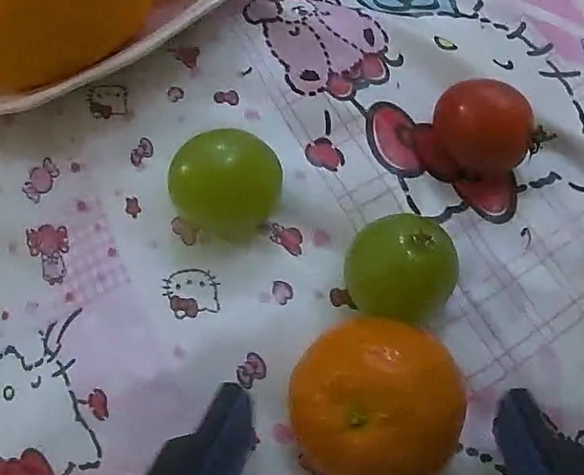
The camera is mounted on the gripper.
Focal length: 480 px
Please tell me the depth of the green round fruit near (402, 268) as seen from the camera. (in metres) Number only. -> 0.123
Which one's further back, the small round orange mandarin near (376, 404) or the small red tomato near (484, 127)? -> small red tomato
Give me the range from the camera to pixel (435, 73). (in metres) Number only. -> 0.168
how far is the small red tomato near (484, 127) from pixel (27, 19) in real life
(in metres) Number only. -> 0.148
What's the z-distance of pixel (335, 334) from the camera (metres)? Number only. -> 0.113
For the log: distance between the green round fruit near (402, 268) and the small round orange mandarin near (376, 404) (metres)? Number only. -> 0.039
